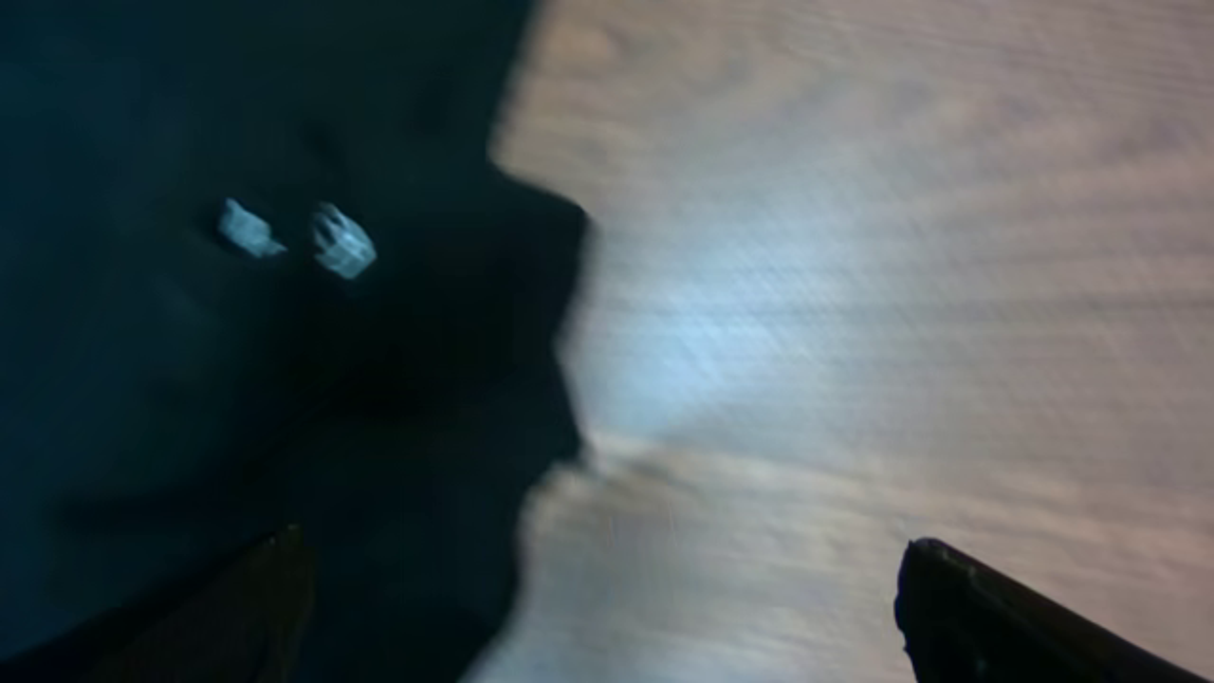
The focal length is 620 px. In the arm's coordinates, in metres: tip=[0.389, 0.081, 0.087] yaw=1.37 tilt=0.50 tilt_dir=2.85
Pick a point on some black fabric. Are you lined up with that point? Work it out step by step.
Black fabric: at (241, 395)
Where the gripper would land: (590, 465)
Offset right in the image ≈ -0.098 m
Offset up in the image ≈ 0.021 m
Image right, in the arm's axes = (cos(yaw), sin(yaw)) = (cos(1.37), sin(1.37)) = (0.199, 0.980)
Image up, in the arm's axes = (-sin(yaw), cos(yaw)) = (-0.980, 0.199)
Move = offset right · image right + offset up · image up = -0.098 · (0.199, 0.980) + 0.021 · (-0.980, 0.199) = (-0.040, -0.092) m
Target = tip + move = (0.389, 0.081) + (-0.040, -0.092) = (0.349, -0.011) m
Length of the move = √((-0.040)² + (-0.092)²) = 0.100 m
Lined up (within 0.02 m)? 0.100 ≥ 0.02, so no
